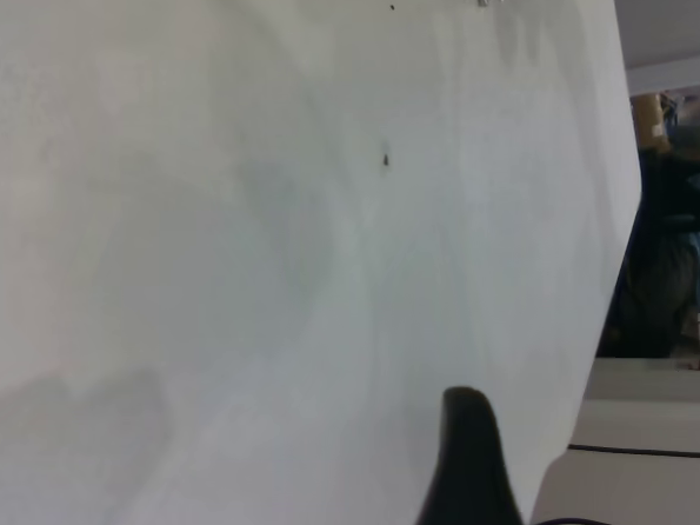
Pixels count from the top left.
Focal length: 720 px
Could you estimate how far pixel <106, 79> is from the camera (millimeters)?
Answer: Looks like 177 millimeters.
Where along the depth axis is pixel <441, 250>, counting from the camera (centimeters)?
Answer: About 33.6 centimeters.
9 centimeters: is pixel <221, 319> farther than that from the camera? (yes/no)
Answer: yes
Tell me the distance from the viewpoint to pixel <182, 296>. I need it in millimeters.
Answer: Close to 193 millimeters.
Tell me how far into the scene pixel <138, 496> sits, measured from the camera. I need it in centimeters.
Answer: About 17.5 centimeters.
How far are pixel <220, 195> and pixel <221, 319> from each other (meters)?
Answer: Best guess: 0.036 meters.
